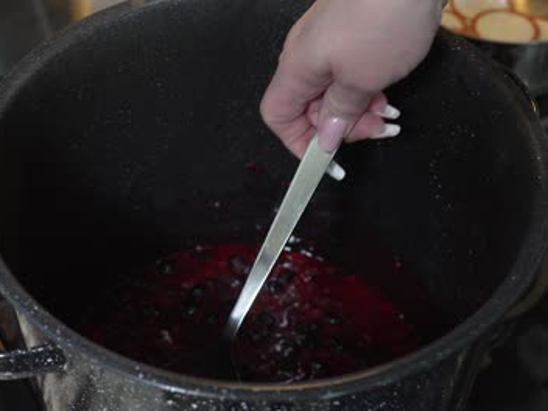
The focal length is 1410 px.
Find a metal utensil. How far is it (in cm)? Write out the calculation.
Position in the image: (281, 229)
Edge pixels: (226, 338), (316, 134)
Size in the image = √((316 − 226)² + (338 − 134)²) = 223 px
True size ≈ 15.3 cm
Depth = focal length × true size ÷ size in the image = 1410 × 15.3 ÷ 223 = 96.7 cm
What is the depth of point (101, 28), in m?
0.974
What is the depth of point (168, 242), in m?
1.140
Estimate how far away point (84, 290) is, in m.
1.098
